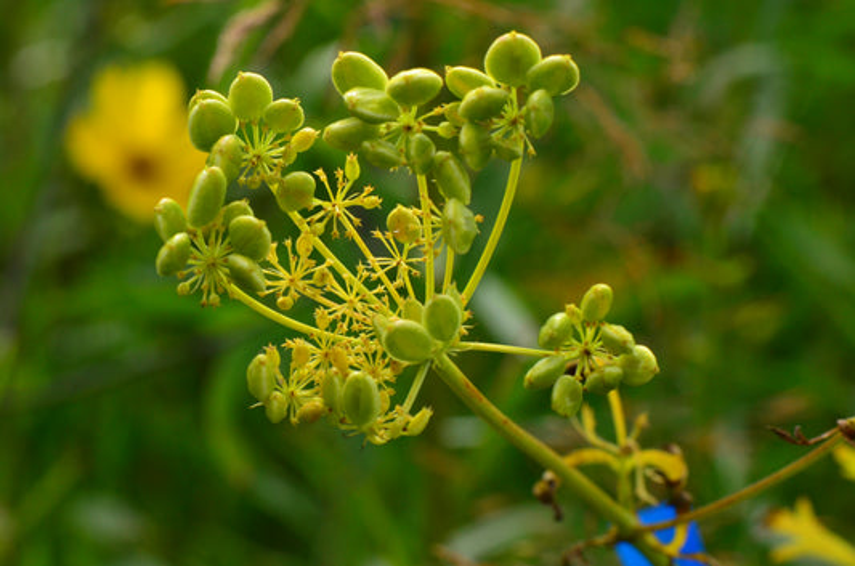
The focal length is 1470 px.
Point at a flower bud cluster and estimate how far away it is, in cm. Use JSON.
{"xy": [587, 353], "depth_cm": 19.3}
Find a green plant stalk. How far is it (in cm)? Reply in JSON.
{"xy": [549, 460], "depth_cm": 19.5}
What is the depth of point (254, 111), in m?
0.20
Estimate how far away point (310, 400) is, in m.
0.19
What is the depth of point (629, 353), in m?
0.19
